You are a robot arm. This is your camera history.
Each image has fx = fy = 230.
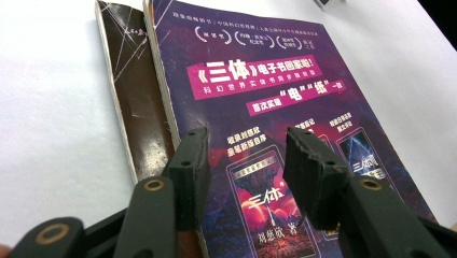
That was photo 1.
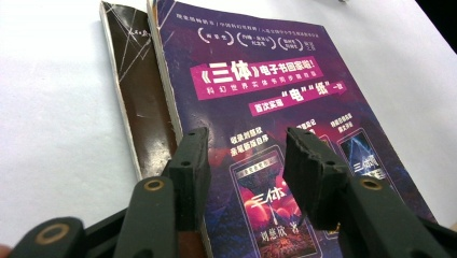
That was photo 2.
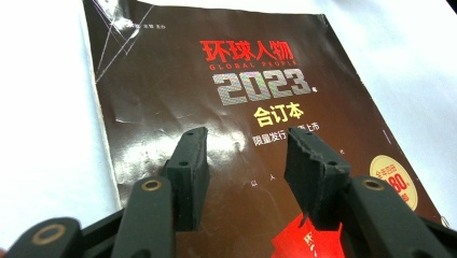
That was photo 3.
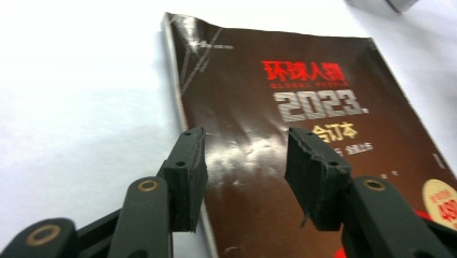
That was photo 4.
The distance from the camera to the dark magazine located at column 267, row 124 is 149mm.
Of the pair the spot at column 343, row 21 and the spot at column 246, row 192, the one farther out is the spot at column 343, row 21.
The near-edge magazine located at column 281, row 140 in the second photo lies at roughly 159mm from the camera.
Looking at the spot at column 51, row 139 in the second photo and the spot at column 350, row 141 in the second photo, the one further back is the spot at column 350, row 141 in the second photo.
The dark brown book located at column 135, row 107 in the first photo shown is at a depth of 132mm.
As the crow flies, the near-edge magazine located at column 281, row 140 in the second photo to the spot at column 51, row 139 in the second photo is 131mm.
